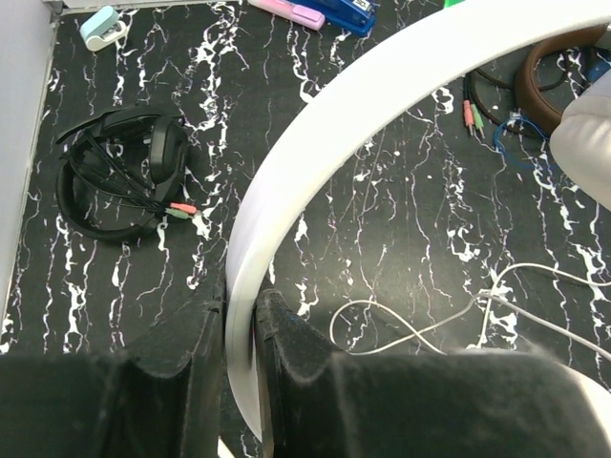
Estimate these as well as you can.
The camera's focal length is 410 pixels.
<question>From the camera's view, is it untrue that the black headphones at column 138, row 126 is not to the right of the white ear cup at column 605, row 134?</question>
<answer>no</answer>
<question>Is pulling the black headphones at column 138, row 126 to the right in the photo a way to move it away from the white ear cup at column 605, row 134?</question>
<answer>no</answer>
<question>Would the lens need a shorter focus distance for the white ear cup at column 605, row 134 than for the black headphones at column 138, row 126?</question>
<answer>yes</answer>
